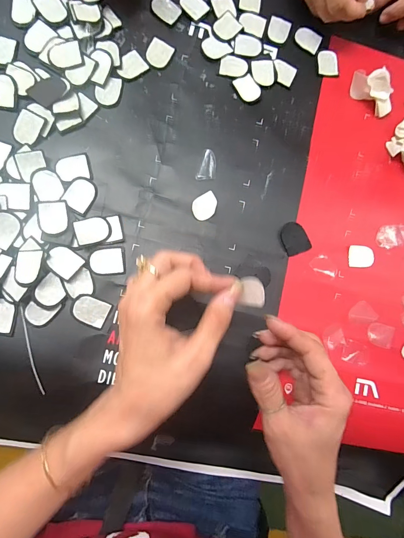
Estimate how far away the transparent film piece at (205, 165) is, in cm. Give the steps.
Opposite edges: (210, 149), (198, 180)
Physical size ≈ 3.4 cm
Size in the image = √((210 − 198)² + (180 − 149)²) = 33 px
Focal length ≈ 310 px
Distance from the camera = focal length × physical size ÷ size in the image = 310 × 3.4 ÷ 33 = 31.9 cm
